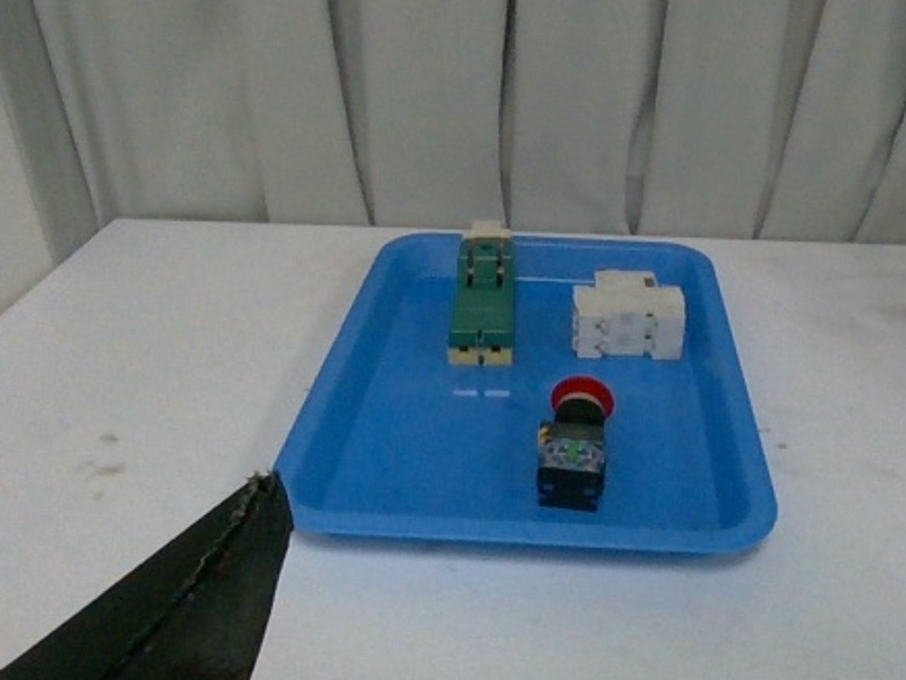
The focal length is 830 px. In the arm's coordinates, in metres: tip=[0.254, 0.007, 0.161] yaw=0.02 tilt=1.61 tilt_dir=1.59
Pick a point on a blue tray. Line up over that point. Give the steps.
Blue tray: at (408, 445)
Where the gripper would land: below the image
Gap right in the image: about -0.079 m
Gap up in the image: about 0.323 m
Image right, in the arm's axes = (cos(yaw), sin(yaw)) = (cos(0.02), sin(0.02)) = (1.000, 0.020)
Image up, in the arm's axes = (-sin(yaw), cos(yaw)) = (-0.020, 1.000)
Move = gap right * image right + gap up * image up = -0.079 * (1.000, 0.020) + 0.323 * (-0.020, 1.000) = (-0.085, 0.321) m
Target = tip + move = (0.254, 0.007) + (-0.085, 0.321) = (0.169, 0.328) m
Distance to move = sqrt((-0.085)^2 + 0.321^2) = 0.332 m
Lined up to begin with (within 0.02 m)? 0.332 >= 0.02, so no
